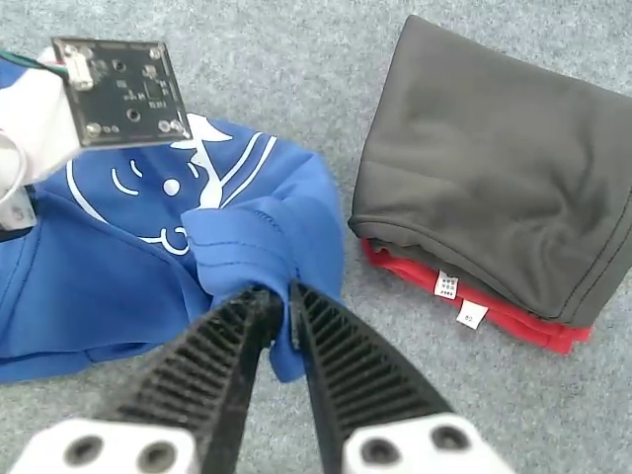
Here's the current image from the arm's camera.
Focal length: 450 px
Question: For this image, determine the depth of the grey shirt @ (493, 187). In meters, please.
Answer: 0.261 meters.

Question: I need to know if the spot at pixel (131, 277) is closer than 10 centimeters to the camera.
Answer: No.

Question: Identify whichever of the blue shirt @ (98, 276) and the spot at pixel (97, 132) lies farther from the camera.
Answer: The blue shirt @ (98, 276).

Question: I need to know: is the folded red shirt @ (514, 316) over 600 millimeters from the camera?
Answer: No.

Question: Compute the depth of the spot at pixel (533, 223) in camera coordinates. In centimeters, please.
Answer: 26.1 centimeters.

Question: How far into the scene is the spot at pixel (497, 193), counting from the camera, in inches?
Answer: 10.3 inches.

